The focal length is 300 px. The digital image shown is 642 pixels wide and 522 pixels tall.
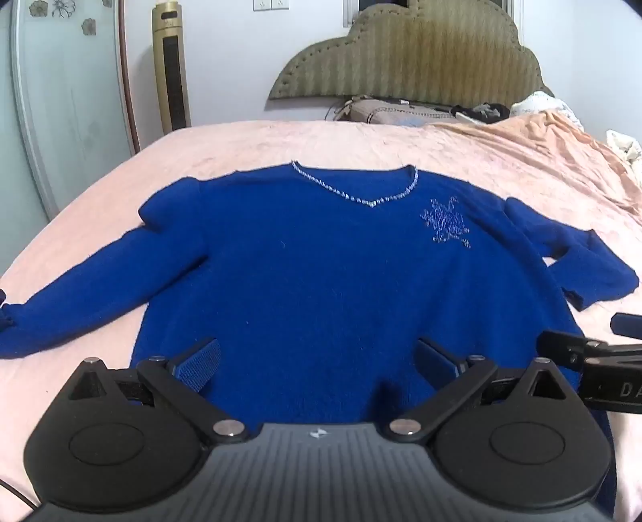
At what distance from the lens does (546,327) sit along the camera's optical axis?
0.19 metres

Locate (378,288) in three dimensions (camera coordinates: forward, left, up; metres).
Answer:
(0.233, -0.048, -0.016)

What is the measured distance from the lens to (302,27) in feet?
3.58

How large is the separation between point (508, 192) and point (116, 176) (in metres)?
0.69

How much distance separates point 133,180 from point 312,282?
39.4cm

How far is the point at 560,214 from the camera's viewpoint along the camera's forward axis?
36.5 centimetres

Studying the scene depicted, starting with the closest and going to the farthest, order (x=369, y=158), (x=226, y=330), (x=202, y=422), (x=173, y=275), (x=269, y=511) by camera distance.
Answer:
(x=269, y=511) → (x=202, y=422) → (x=226, y=330) → (x=173, y=275) → (x=369, y=158)

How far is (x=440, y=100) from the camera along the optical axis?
4.524ft

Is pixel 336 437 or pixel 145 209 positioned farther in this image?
pixel 145 209

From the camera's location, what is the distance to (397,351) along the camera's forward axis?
0.606 ft

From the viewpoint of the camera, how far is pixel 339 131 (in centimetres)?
62.9

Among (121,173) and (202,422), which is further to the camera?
(121,173)

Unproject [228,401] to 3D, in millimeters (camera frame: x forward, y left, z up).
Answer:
(154, 51, -76)

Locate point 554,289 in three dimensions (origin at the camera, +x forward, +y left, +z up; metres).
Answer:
(0.215, -0.220, -0.021)

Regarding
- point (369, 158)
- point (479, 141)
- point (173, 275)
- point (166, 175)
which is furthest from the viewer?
point (479, 141)

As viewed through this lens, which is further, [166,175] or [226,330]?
[166,175]

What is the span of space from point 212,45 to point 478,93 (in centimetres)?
146.6

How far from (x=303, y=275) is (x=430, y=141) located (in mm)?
536

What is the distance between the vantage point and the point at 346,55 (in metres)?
1.18

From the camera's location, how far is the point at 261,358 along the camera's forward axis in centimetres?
18.0

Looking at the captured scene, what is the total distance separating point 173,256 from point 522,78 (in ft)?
7.00

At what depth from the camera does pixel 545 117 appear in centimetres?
63.7

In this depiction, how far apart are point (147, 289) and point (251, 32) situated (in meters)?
1.41
